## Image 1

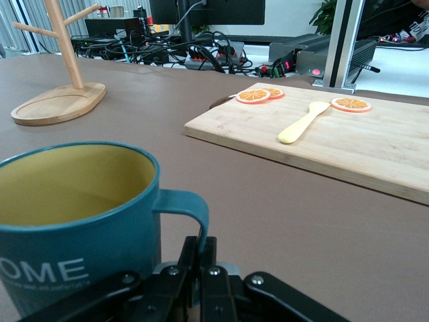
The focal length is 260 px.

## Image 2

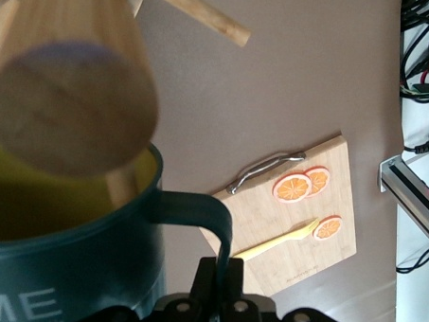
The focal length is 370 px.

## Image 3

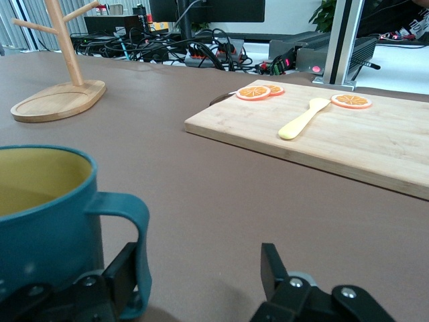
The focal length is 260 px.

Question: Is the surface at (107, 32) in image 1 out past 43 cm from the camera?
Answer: Yes

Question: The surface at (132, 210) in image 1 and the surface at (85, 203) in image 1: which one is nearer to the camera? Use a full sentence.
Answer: Of the surface at (132, 210) in image 1 and the surface at (85, 203) in image 1, nearest the camera position is the surface at (132, 210) in image 1.

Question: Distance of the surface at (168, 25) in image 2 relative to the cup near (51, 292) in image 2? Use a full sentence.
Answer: In the real scene, the cup near (51, 292) in image 2 and the surface at (168, 25) in image 2 are separated by 28.9 cm, point to point.

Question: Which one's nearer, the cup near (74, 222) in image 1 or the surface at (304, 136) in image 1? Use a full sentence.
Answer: Looking at the cup near (74, 222) in image 1 and the surface at (304, 136) in image 1, what sits nearer the lens is the cup near (74, 222) in image 1.

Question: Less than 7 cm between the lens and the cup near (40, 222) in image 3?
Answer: No

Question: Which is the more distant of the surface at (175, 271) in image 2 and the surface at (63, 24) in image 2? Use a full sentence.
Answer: Seen from the camera, of the surface at (175, 271) in image 2 and the surface at (63, 24) in image 2 the further one is the surface at (175, 271) in image 2.

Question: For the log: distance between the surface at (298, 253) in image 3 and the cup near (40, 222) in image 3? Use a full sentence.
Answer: Going straight from the surface at (298, 253) in image 3 to the cup near (40, 222) in image 3 covers 16.9 cm.

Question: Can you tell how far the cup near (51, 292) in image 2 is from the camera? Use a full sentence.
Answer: The camera is separated from the cup near (51, 292) in image 2 by 10.6 cm.

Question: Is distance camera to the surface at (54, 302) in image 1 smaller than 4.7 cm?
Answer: No

